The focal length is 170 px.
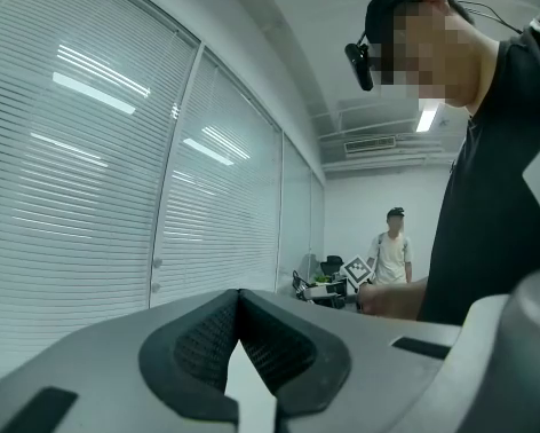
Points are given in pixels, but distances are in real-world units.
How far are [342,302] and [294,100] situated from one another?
2.455 meters

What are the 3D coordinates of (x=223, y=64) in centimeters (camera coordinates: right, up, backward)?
(-28.1, 105.4, -91.9)

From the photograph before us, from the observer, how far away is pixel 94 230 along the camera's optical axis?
0.397 m

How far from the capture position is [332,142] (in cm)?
332.3

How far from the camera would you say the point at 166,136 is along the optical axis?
63.4 cm

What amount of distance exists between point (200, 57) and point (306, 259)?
98.72 inches

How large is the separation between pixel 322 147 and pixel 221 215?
3.162 metres

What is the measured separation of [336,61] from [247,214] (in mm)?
2361

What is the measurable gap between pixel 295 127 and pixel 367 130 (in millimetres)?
1878

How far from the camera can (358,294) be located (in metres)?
0.412

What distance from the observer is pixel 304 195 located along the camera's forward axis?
2409mm

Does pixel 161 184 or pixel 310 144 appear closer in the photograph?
pixel 161 184

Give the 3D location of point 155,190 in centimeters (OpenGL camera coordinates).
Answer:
(-46.7, 10.4, -60.2)

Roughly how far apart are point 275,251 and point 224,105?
1259mm

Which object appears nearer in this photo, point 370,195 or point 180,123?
point 180,123

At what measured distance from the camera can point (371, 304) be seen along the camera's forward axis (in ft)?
1.342

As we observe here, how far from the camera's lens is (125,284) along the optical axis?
488 millimetres

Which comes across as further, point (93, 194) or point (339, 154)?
point (339, 154)

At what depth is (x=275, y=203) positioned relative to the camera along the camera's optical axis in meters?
1.584

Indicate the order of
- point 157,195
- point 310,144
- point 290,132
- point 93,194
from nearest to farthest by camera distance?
point 93,194 < point 157,195 < point 290,132 < point 310,144

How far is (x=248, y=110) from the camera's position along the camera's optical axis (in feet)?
4.029

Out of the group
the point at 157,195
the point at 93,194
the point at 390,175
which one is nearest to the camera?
the point at 93,194

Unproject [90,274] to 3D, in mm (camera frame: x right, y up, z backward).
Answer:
(-585, -209, -378)
